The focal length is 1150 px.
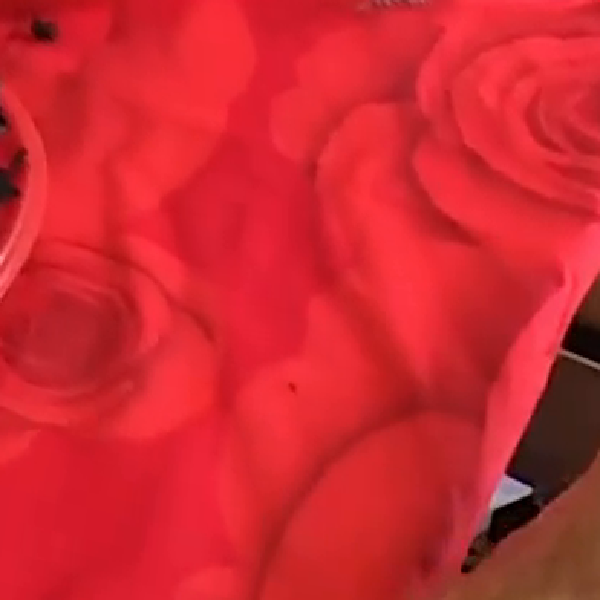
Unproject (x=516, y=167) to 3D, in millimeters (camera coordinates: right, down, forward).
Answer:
(89, -55, 478)

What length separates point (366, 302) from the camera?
40.9 centimetres

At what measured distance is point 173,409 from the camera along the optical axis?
1.193ft

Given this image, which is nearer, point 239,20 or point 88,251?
point 88,251

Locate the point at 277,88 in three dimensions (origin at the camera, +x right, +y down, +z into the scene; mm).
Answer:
(-10, -94, 508)

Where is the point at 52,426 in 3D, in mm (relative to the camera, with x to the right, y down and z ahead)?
(-78, 40, 359)

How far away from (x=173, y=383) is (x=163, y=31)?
0.215 m

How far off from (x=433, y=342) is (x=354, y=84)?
6.31 inches

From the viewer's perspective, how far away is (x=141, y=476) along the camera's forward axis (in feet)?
1.128

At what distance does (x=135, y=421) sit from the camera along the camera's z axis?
0.357 meters

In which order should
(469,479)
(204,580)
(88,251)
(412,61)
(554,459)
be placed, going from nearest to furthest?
(204,580)
(469,479)
(88,251)
(412,61)
(554,459)

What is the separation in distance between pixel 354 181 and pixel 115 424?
0.511 feet

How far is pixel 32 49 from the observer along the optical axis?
0.514 m

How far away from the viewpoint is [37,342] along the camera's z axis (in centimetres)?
38.3

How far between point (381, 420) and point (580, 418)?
0.504 meters

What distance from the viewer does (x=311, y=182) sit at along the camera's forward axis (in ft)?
1.485

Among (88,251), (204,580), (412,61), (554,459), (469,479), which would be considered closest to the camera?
(204,580)

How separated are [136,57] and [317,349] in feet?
0.617

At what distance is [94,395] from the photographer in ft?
1.198

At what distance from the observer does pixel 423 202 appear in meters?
0.457

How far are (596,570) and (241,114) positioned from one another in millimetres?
294

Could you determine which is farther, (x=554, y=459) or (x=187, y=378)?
(x=554, y=459)

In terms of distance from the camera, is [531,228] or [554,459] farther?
[554,459]
